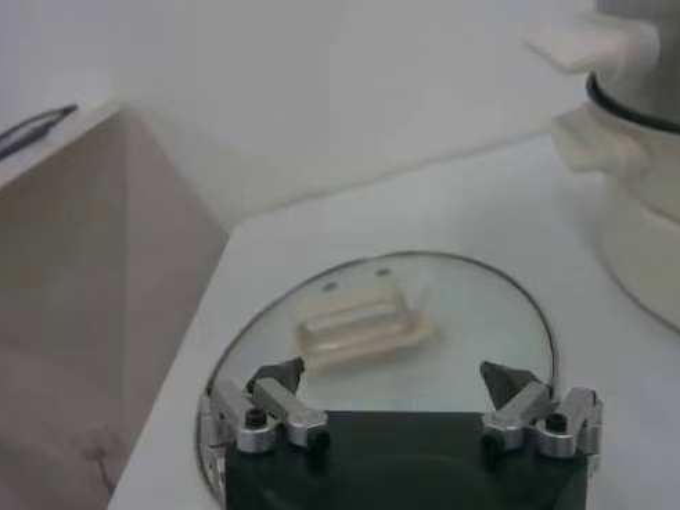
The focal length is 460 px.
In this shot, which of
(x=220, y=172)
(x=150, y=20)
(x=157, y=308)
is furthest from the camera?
(x=157, y=308)

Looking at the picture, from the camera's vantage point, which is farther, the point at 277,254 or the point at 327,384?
the point at 277,254

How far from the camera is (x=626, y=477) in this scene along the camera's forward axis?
23.8cm

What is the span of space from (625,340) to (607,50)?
0.643 ft

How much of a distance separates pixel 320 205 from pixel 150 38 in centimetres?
28.8

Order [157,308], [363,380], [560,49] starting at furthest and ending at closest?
[157,308] → [363,380] → [560,49]

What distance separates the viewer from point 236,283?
21.27 inches

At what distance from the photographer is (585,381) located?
291 millimetres

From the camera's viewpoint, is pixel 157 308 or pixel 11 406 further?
pixel 11 406

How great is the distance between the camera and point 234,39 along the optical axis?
55.9 cm

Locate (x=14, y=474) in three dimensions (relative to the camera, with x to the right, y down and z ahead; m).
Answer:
(-0.750, 0.508, 1.106)

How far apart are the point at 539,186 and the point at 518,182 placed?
1.04 inches

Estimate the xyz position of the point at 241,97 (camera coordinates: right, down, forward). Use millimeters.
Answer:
(-125, -202, 597)

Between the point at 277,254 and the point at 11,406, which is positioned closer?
the point at 277,254

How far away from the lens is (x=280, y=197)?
667 millimetres

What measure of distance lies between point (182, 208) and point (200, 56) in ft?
0.722

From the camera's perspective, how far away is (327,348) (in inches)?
13.77

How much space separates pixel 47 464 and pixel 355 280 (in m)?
1.024

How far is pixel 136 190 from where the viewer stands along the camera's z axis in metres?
0.682

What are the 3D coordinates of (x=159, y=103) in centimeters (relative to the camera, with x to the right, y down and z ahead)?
(-23.2, -19.6, 61.0)

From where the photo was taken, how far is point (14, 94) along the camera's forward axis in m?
0.619

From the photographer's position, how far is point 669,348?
0.288 m

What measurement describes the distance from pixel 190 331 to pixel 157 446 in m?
0.138
